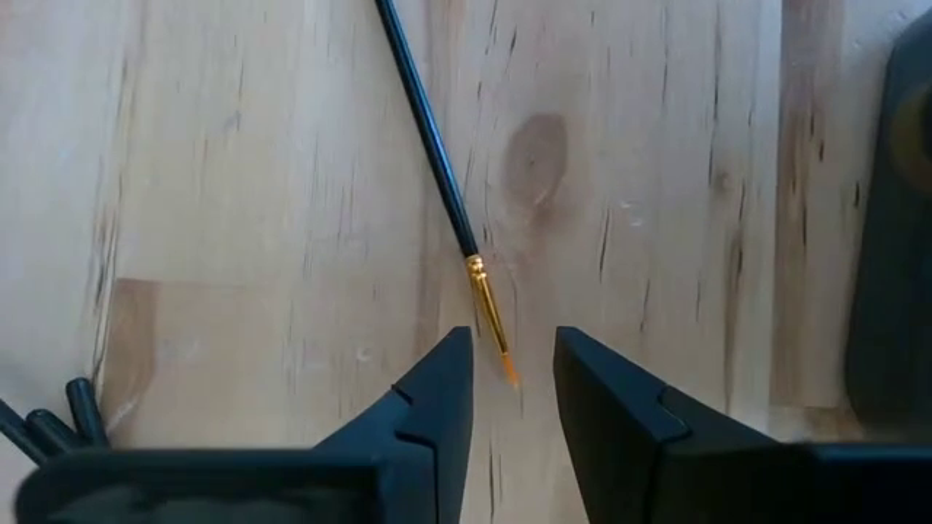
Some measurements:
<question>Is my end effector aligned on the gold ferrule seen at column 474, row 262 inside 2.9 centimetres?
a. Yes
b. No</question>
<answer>a</answer>
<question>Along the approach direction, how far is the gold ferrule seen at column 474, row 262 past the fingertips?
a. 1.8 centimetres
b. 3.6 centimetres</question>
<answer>a</answer>
